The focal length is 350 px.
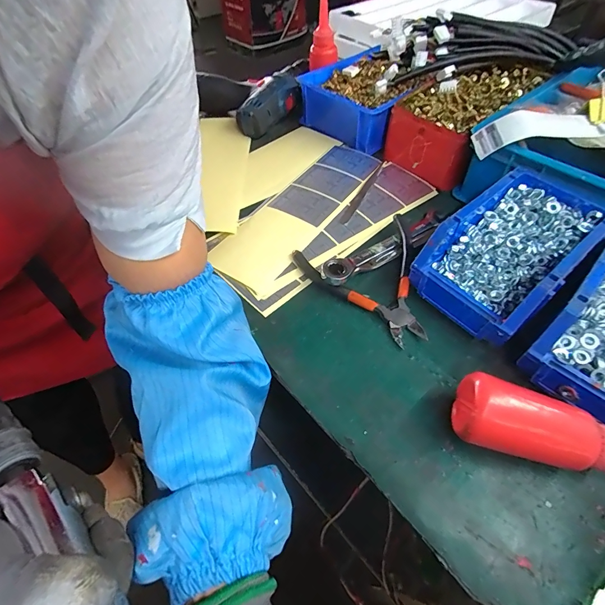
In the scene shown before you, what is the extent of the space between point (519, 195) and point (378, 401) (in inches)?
9.79

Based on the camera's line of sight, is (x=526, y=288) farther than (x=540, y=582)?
Yes

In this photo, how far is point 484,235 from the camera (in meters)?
0.329

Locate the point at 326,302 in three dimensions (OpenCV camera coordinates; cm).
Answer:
(2.4, 0.0, 35.0)

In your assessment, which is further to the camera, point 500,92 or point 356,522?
point 356,522

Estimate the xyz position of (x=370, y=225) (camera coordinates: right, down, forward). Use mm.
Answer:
(80, -90, 410)

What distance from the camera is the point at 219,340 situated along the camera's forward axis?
26.2cm

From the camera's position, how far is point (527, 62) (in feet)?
1.640

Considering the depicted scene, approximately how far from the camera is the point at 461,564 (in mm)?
212

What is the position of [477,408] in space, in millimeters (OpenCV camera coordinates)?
(119, 72, 238)

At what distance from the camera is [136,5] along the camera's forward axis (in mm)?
150

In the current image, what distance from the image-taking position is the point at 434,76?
1.616 feet

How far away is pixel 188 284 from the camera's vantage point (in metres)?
0.248

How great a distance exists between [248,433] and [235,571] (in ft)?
0.257

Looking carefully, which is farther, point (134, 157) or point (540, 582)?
point (540, 582)

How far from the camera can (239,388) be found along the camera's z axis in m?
0.272

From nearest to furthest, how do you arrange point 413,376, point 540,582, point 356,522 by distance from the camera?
point 540,582, point 413,376, point 356,522

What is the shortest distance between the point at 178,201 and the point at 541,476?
0.310 metres

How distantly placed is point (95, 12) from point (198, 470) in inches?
9.33

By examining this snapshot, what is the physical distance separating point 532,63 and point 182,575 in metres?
0.698

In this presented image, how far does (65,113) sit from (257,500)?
0.752 ft

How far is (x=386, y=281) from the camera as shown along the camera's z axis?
356 millimetres

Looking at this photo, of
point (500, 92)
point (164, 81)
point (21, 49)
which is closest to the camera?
point (21, 49)
